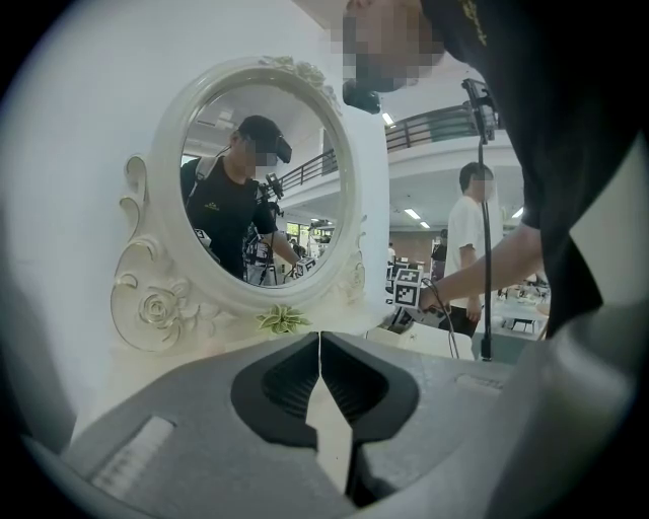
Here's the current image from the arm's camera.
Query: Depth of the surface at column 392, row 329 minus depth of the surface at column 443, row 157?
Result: -1568 mm
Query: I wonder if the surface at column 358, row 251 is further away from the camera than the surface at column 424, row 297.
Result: Yes
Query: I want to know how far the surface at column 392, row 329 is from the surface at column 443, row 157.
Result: 3165 mm
